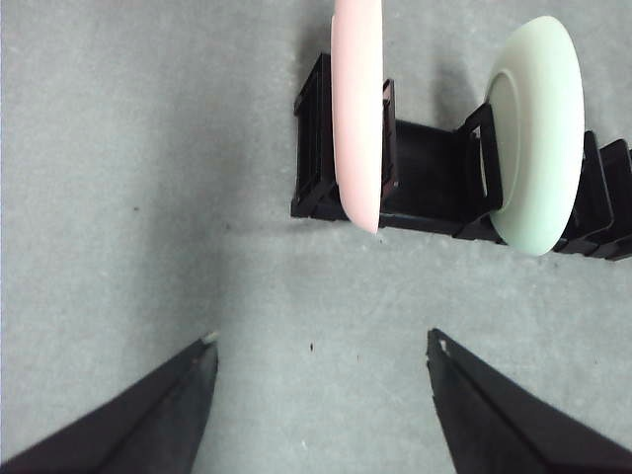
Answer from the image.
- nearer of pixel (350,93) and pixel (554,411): Pixel (554,411)
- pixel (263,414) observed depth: 34.7 cm
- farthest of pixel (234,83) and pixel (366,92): Pixel (234,83)
